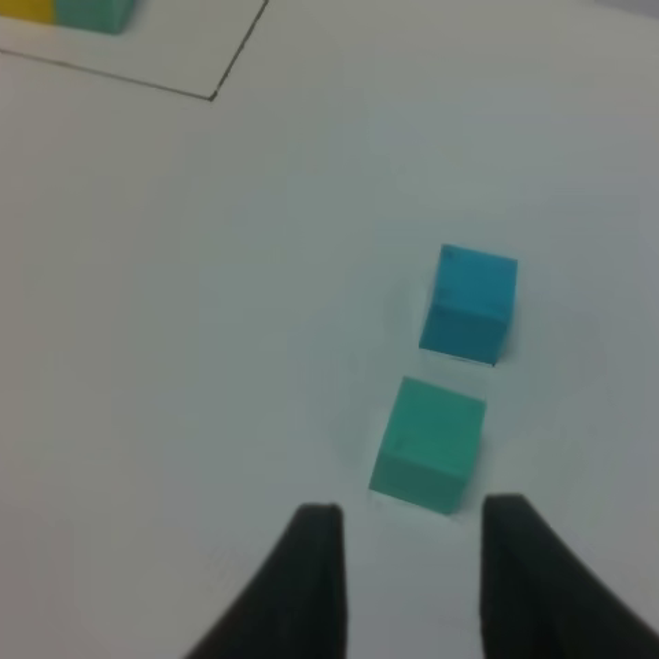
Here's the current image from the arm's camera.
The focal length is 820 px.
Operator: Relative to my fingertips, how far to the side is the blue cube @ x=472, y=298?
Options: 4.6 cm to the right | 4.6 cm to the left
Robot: 4.6 cm to the right
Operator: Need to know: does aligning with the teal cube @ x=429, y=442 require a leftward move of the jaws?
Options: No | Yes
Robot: No
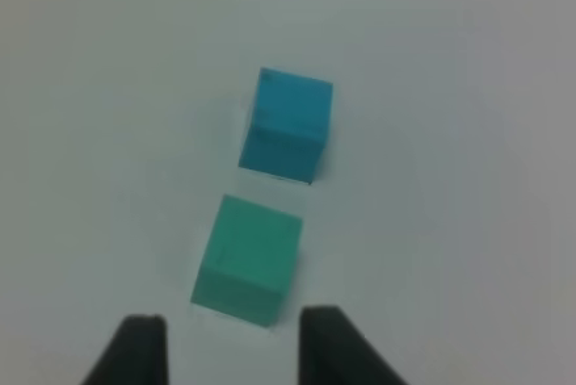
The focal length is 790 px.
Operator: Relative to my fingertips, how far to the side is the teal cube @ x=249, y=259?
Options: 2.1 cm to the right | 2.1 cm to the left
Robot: 2.1 cm to the right
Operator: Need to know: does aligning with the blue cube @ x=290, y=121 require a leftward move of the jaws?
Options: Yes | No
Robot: No
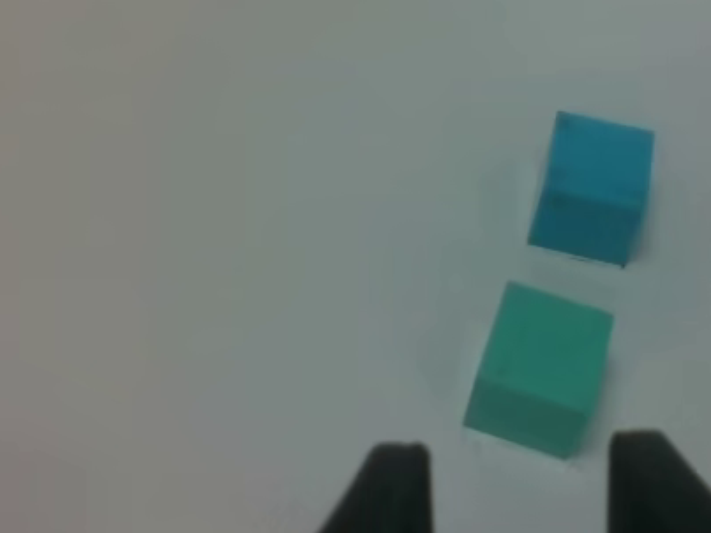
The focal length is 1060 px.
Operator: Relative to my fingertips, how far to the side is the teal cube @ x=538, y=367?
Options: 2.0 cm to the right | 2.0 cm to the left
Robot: 2.0 cm to the right
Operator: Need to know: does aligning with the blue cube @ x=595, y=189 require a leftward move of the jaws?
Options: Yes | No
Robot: No
